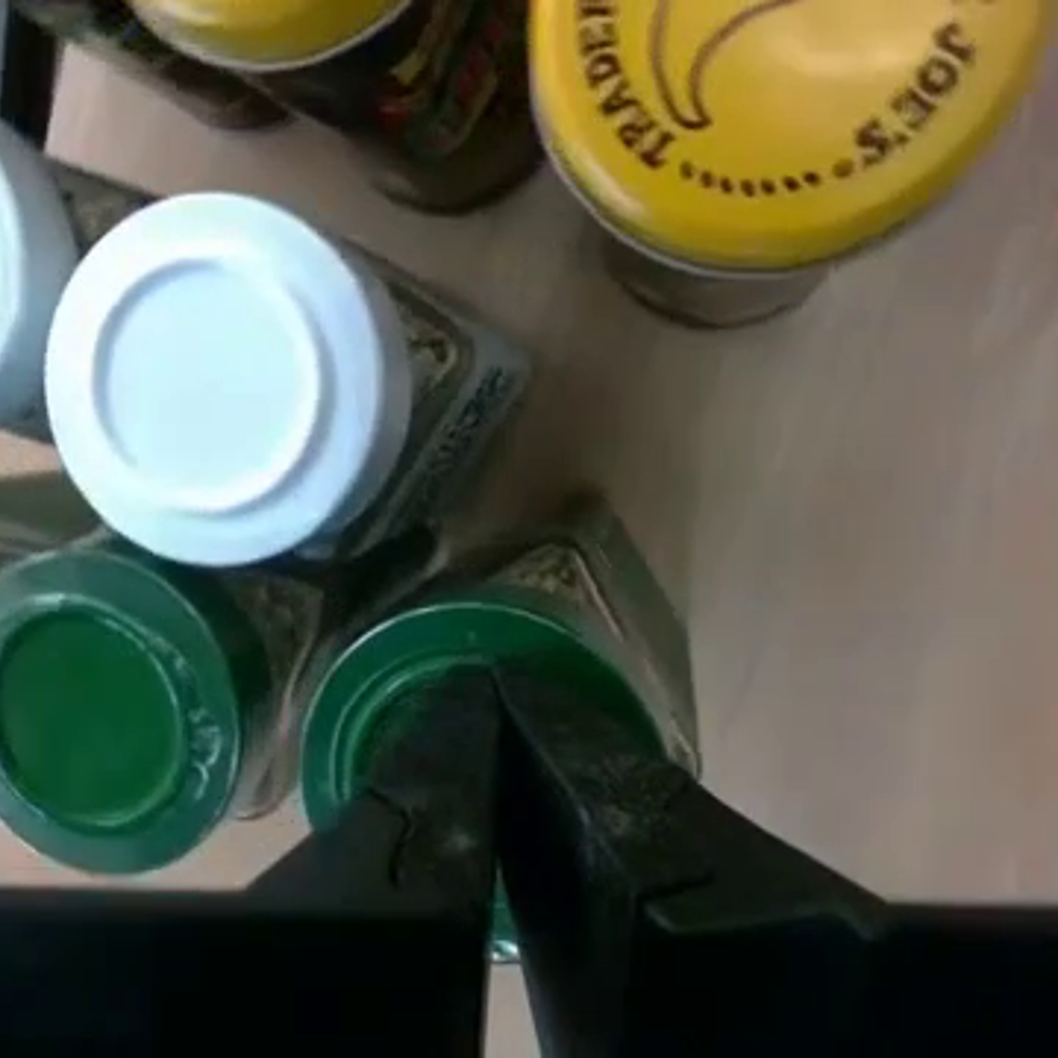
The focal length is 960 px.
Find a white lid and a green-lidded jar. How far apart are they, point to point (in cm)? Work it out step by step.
White lid: at (227, 357), depth ≈ 10.0 cm
Green-lidded jar: at (548, 603), depth ≈ 11.8 cm
Offset across the image ≈ 4.5 cm
Depth offset = 11.8 - 10.0 = 1.8 cm
Straight-line distance = √(offset across the image² + depth offset²) = √(4.5² + 1.8²) = 4.8 cm
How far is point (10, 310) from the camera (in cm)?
10.6
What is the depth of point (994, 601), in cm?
22.4
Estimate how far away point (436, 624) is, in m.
0.110
